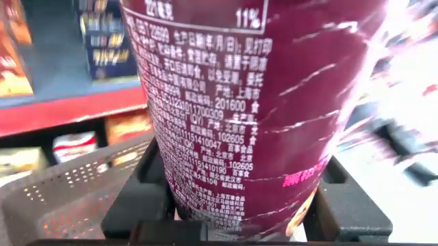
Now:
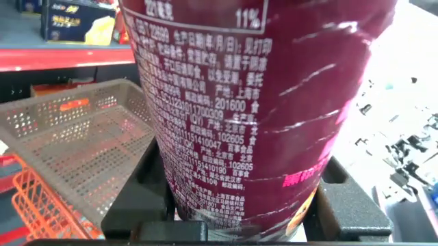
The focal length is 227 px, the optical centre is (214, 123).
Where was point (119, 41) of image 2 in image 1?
hidden
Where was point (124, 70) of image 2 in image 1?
hidden
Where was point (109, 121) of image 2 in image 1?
hidden
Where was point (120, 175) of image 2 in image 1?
out of view
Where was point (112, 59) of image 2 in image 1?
hidden
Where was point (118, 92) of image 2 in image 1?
hidden
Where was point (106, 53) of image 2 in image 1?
hidden
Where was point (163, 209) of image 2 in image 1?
on the gripper
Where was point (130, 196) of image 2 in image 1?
on the gripper
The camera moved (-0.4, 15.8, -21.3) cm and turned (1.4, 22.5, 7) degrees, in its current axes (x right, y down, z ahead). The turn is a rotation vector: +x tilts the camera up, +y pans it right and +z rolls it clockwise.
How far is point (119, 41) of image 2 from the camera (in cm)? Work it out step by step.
Same point in image 1: hidden, so can't triangulate
Estimated depth ≈ 65.7 cm
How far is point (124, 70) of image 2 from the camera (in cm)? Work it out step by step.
Same point in image 1: hidden, so can't triangulate
Estimated depth ≈ 99.0 cm
